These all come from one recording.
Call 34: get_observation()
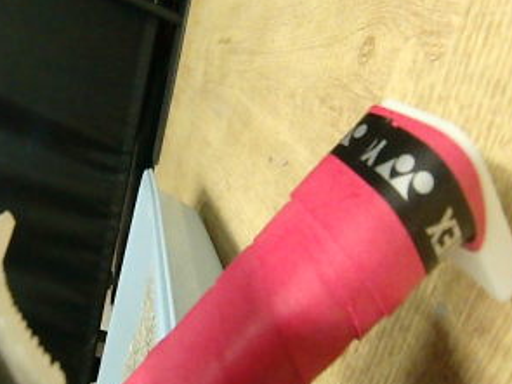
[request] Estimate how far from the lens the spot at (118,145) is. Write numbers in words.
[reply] Seventy-three centimetres.
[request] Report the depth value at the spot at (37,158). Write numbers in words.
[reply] Sixty-eight centimetres.
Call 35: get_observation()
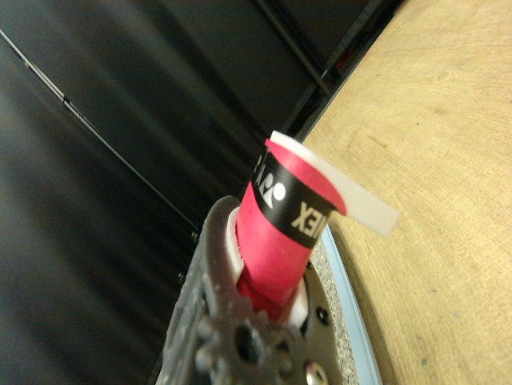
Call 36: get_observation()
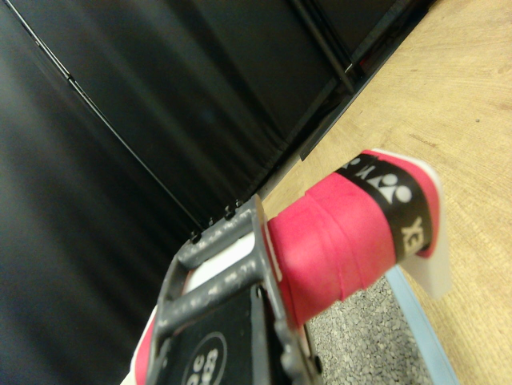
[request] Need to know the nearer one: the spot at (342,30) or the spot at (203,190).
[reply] The spot at (342,30).
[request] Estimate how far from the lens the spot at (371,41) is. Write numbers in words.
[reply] Fifty-three centimetres.
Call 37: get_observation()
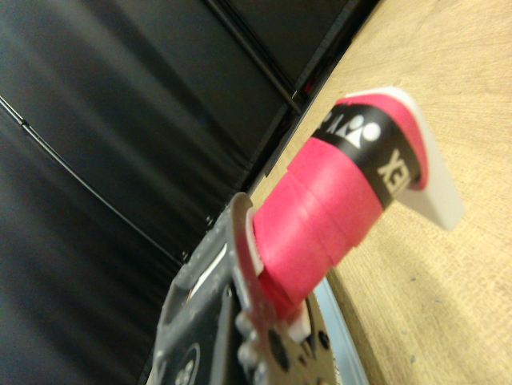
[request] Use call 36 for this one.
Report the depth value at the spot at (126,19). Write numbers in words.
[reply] Forty-nine centimetres.
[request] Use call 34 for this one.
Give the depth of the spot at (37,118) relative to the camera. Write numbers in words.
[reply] Sixty-seven centimetres.
